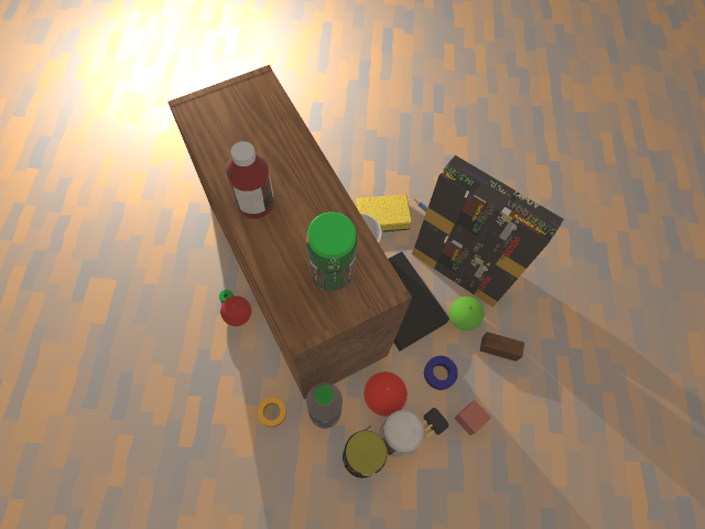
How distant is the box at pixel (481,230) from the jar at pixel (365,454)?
Approx. 41.9 centimeters
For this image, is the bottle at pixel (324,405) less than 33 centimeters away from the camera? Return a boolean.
False
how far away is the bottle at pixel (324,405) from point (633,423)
Approx. 61.3 centimeters
